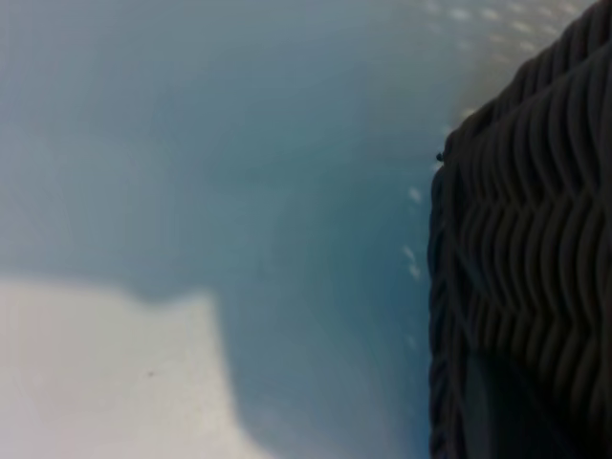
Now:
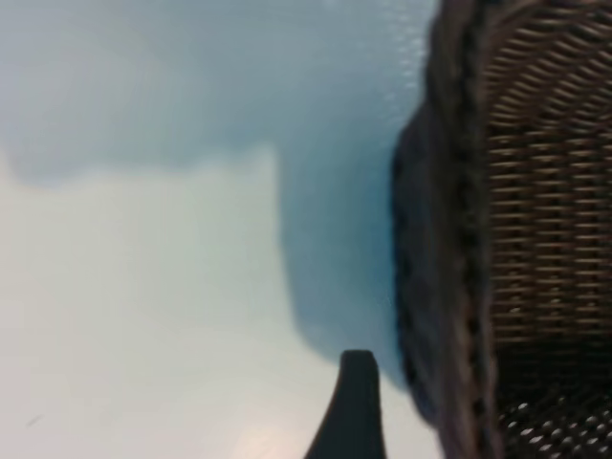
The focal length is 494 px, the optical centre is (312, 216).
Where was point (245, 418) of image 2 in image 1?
out of view
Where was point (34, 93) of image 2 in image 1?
out of view
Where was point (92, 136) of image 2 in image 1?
out of view
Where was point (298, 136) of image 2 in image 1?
[292, 127]
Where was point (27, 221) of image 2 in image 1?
out of view
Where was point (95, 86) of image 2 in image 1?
out of view
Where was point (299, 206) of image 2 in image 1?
[294, 231]
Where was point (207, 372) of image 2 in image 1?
out of view
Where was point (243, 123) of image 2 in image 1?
[206, 110]
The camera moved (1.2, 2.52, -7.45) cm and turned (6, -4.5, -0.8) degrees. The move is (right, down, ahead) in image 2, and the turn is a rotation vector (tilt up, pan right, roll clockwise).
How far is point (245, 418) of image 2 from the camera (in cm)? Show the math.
Match in image 1: out of view, so can't triangulate
Depth ≈ 22.3 cm
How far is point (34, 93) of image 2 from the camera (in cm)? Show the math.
Match in image 1: out of view, so can't triangulate
Depth ≈ 19.0 cm
